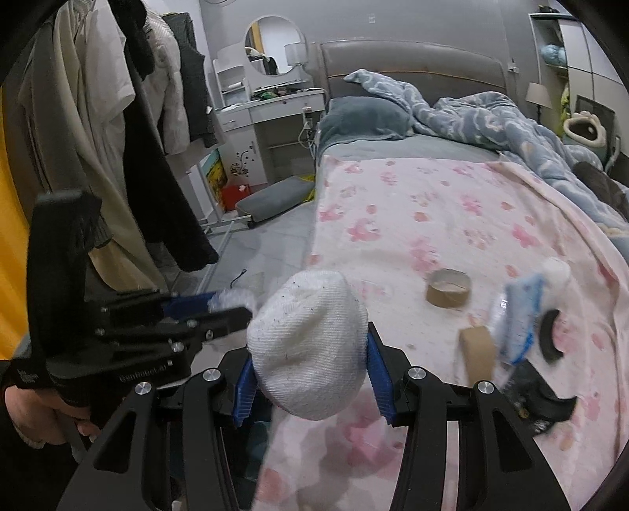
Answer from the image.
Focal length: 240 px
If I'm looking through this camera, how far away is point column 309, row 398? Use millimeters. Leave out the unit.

91

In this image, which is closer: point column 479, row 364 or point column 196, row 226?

point column 479, row 364

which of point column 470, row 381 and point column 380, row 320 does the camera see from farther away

point column 380, row 320

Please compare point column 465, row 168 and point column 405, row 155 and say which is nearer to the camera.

point column 465, row 168

